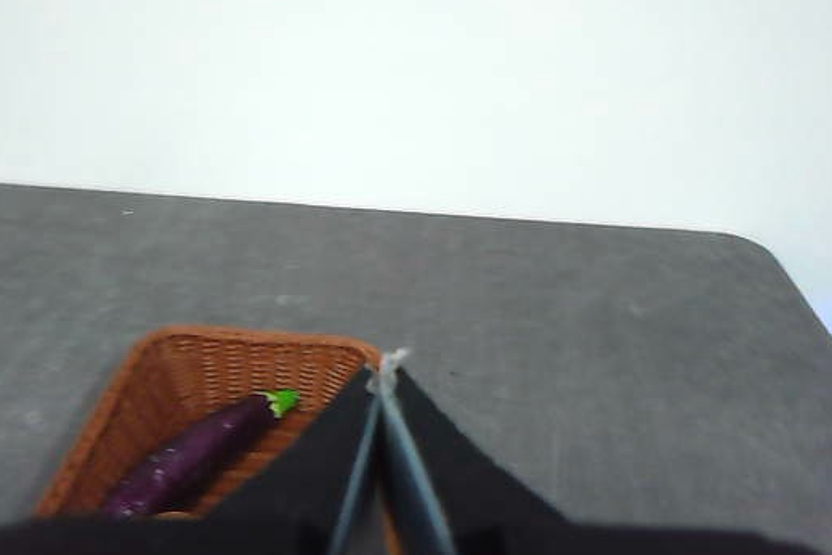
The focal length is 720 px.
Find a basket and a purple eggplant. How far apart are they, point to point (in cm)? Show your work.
Basket: at (170, 379), depth ≈ 56.0 cm
Purple eggplant: at (194, 454), depth ≈ 48.2 cm
Difference across the image ≈ 5.3 cm
Depth difference = 56.0 − 48.2 = 7.8 cm
Distance = √(difference across the image² + depth difference²) = √(5.3² + 7.8²) = 9.4 cm
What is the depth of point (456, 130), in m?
0.807
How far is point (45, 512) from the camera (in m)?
0.419
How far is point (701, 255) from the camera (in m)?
0.827
